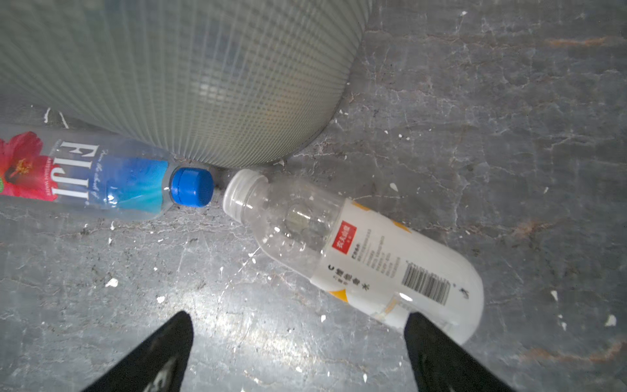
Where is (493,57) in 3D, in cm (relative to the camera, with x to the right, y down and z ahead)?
(18.4, -12.4, 21.1)

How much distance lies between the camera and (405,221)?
0.669 feet

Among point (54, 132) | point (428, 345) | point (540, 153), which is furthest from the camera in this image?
point (540, 153)

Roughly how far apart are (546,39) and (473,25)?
6.7 cm

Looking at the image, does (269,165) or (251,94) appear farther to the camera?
(269,165)

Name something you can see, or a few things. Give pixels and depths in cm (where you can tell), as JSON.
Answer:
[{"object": "white label", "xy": [370, 261], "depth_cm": 13.8}, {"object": "red flower label", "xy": [24, 171]}]

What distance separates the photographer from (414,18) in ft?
0.716

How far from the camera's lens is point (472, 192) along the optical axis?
0.203 metres

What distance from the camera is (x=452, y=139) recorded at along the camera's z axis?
8.16 inches

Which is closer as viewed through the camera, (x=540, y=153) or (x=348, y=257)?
(x=348, y=257)

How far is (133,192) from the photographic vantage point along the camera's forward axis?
165mm

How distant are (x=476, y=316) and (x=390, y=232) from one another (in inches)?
2.59

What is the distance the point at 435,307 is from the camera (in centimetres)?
13.3

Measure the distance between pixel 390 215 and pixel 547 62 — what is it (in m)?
0.201

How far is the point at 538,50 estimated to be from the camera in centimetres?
20.9

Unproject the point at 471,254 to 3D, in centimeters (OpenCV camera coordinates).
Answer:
(15.3, 4.9, 19.9)

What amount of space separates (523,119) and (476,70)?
6.0 cm

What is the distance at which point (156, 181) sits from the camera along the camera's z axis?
173mm
